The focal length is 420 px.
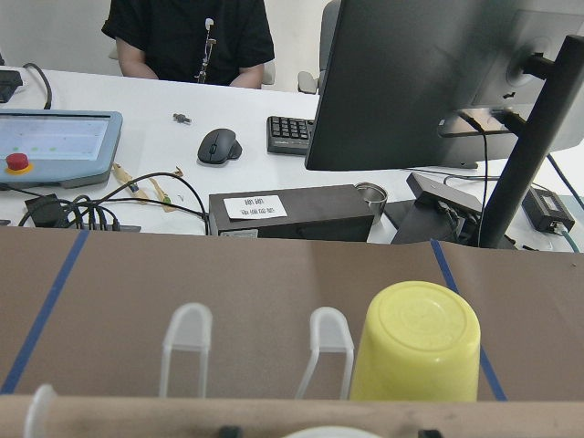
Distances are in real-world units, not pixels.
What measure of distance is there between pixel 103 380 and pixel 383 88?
1.343ft

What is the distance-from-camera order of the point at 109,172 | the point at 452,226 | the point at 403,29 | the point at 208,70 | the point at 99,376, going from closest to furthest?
the point at 99,376 < the point at 403,29 < the point at 452,226 < the point at 109,172 < the point at 208,70

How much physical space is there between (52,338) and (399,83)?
43.8cm

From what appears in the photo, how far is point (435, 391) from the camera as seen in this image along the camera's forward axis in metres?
0.20

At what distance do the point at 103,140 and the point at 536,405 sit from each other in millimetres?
737

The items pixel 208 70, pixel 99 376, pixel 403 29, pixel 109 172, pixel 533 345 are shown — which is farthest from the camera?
pixel 208 70

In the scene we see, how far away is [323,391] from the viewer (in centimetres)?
34.6

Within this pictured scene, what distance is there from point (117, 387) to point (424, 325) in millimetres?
247

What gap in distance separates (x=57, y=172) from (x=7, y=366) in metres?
0.40

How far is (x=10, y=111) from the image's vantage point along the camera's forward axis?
0.77 meters

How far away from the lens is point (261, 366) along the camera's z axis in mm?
358

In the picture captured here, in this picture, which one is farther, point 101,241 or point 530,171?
point 530,171

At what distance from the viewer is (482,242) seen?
616mm

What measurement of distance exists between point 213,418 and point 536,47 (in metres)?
0.57

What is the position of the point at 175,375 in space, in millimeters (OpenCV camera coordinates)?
(-95, 128, 341)

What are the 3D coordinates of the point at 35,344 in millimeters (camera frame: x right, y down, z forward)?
(-212, 104, 346)

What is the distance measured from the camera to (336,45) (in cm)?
44.0

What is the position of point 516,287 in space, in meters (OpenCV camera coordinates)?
(0.251, 0.079, 0.472)

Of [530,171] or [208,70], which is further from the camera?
[208,70]

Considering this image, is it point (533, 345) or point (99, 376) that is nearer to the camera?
point (99, 376)

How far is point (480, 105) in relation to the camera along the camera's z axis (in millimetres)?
555

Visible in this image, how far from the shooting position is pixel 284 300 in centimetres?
41.6

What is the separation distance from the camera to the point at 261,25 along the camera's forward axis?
54.65 inches
